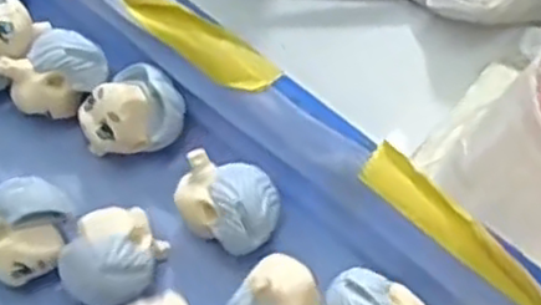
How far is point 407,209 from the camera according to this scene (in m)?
0.224

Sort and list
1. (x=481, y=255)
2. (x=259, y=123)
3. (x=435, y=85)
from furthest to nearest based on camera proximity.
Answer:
(x=435, y=85)
(x=259, y=123)
(x=481, y=255)

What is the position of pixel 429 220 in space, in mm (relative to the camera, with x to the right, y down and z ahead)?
(41, 18, 222)

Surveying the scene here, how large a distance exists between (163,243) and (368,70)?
9.0 centimetres

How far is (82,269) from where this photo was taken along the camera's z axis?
219 millimetres

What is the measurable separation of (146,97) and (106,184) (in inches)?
1.12

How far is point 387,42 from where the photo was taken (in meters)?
0.284

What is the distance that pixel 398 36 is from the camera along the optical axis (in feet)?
0.932

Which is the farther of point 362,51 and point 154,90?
point 362,51

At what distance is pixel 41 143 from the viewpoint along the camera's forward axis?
0.254 meters

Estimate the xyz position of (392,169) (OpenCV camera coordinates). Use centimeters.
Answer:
(3.2, 0.5, 22.7)

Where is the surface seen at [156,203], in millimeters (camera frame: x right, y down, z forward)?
(-33, 15, 248)

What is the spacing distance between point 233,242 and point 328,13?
9.4cm

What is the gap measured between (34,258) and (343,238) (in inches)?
3.30

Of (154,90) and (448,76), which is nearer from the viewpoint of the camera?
(154,90)

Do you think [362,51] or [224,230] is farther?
[362,51]

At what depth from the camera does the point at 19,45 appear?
0.248m

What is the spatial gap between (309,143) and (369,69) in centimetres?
5.8

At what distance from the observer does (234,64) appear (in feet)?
0.784

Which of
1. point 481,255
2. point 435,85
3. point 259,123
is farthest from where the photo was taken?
point 435,85

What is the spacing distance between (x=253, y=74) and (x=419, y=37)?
0.072m

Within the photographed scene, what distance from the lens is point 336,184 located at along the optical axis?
0.234m

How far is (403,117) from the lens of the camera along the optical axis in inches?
10.74
